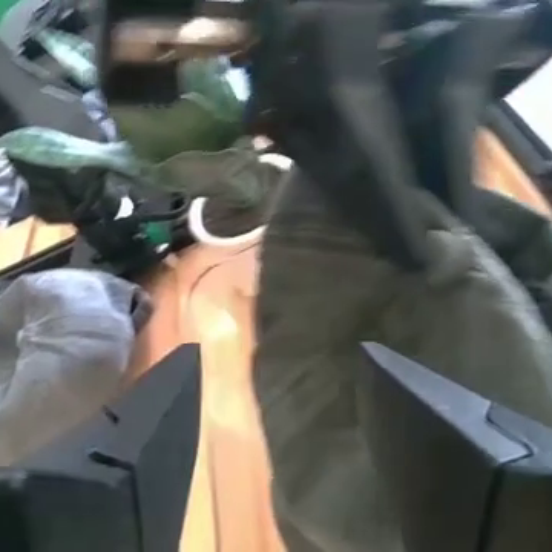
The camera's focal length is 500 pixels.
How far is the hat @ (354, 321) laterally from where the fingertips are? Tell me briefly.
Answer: For the hat @ (354, 321): 3.2 centimeters right.
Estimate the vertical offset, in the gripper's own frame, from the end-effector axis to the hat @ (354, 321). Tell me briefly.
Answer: It's 2.2 centimeters down in the gripper's frame.
